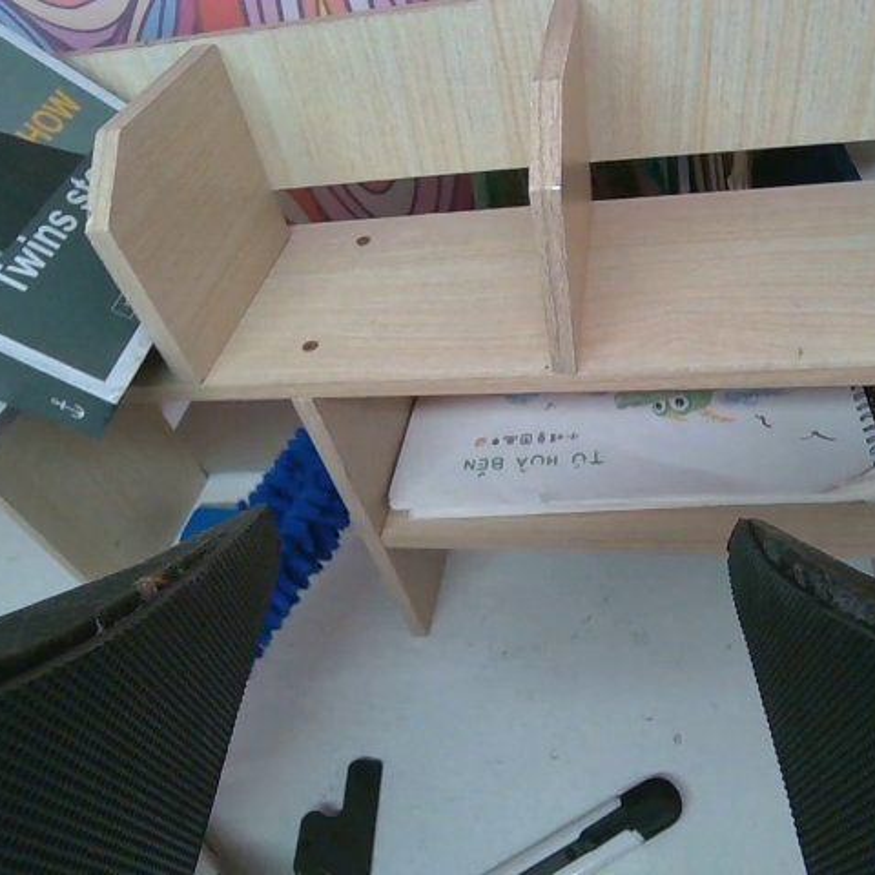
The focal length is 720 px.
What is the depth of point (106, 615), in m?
0.089
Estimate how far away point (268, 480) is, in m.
0.435
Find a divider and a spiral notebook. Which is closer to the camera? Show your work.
Divider: pixel (186, 226), depth ≈ 34.2 cm
Spiral notebook: pixel (627, 451), depth ≈ 42.5 cm
Comparison: 34.2 < 42.5
Closer to the camera: divider
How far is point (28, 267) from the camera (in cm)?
31.5
